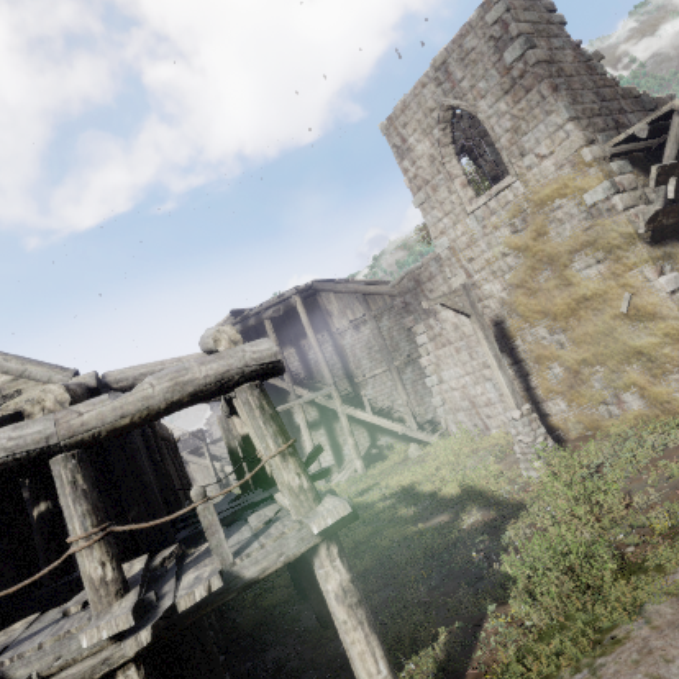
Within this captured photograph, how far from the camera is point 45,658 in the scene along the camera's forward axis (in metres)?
5.79

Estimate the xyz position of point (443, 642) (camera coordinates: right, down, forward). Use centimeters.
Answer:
(153, 442, 862)

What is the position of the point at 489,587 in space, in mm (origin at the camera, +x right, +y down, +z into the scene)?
(2432, 3962, 9353)

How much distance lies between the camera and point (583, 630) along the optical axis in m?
7.07

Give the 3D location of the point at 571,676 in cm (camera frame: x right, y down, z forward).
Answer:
(247, 354, 630)

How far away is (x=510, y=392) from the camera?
14.4m

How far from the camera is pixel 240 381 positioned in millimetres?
7227

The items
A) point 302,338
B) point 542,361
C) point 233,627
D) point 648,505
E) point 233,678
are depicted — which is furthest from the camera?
point 302,338

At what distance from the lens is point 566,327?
14210mm

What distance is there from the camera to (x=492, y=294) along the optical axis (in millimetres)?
15971

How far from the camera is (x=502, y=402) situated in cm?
1895

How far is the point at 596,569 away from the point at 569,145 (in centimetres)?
908

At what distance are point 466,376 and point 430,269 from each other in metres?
4.17

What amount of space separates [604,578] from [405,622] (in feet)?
11.6

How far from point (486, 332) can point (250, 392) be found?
9068 mm

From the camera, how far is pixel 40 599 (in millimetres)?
7916

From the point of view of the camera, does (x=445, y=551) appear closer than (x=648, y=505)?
No

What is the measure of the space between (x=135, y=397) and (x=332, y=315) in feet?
75.7

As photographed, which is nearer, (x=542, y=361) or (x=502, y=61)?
(x=502, y=61)

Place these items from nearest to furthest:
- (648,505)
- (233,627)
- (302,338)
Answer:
1. (648,505)
2. (233,627)
3. (302,338)

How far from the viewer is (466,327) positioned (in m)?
19.2

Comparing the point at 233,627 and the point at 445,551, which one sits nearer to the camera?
the point at 445,551

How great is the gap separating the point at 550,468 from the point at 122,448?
9.76 meters
